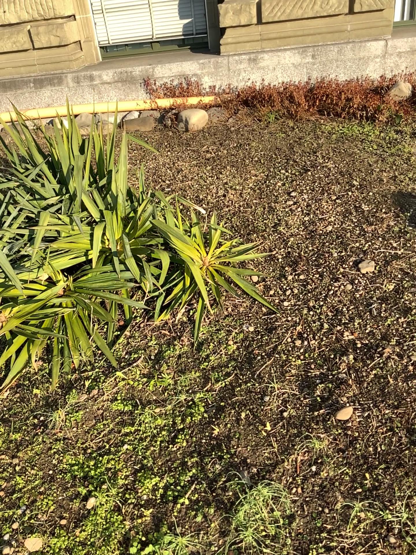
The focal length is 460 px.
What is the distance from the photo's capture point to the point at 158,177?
145 inches

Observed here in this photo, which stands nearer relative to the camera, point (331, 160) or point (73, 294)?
point (73, 294)

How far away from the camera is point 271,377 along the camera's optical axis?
1767 millimetres

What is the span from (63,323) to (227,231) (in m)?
1.11

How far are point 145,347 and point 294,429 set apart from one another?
75 cm

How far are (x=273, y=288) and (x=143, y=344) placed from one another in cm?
69

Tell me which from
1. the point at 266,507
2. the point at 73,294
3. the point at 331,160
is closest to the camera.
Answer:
the point at 266,507

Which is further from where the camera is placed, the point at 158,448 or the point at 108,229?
the point at 108,229

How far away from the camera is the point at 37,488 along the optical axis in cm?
152

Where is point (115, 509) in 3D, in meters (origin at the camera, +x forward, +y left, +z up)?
(1.42, 0.29, -0.74)

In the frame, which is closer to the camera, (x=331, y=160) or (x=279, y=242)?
(x=279, y=242)

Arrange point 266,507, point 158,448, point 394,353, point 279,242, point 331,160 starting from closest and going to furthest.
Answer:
point 266,507
point 158,448
point 394,353
point 279,242
point 331,160

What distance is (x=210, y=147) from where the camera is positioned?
4273mm

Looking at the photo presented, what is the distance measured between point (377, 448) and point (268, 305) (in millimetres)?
841

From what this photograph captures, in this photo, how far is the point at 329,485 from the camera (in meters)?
1.39

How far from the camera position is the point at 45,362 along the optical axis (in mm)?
1992

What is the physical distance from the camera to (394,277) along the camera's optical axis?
2217 mm

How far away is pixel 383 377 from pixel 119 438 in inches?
38.5

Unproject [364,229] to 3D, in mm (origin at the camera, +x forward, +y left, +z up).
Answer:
(2676, -916, 243)

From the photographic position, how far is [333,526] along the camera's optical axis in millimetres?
1303

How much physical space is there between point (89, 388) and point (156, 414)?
33cm

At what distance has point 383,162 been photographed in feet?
12.0

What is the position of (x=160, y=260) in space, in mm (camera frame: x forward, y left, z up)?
(2225, 227, 55)
